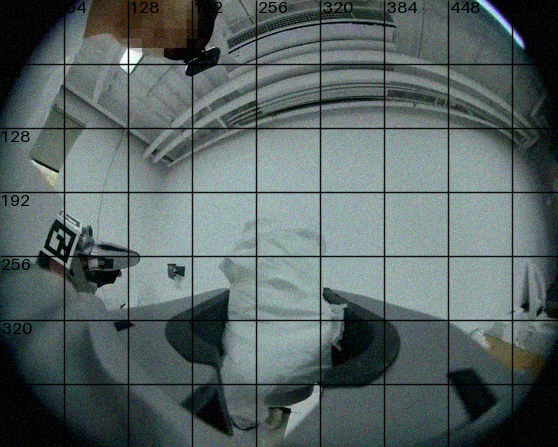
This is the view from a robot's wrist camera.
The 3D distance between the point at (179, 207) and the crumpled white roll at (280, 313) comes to 72 inches.
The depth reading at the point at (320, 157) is 36 inches.
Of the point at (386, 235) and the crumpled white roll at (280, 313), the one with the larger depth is the point at (386, 235).
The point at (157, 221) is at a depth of 61 inches.
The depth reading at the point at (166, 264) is 47 inches.
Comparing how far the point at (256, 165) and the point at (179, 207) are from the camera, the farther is the point at (179, 207).
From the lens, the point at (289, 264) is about 4 inches away.
